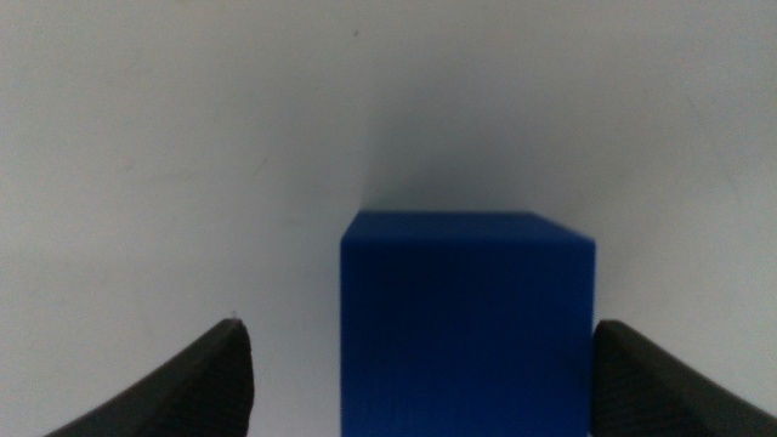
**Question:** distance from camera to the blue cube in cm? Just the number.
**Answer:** 10.9

